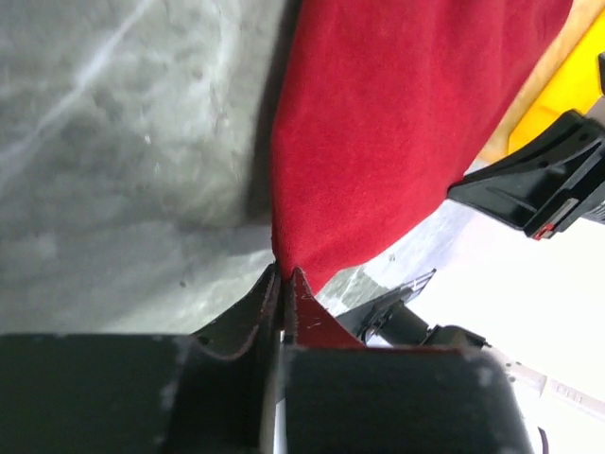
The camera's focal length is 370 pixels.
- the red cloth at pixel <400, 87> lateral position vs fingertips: right by 0.049 metres
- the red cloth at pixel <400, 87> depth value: 0.162 metres
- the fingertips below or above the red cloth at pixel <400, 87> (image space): below
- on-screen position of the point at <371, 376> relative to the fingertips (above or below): below
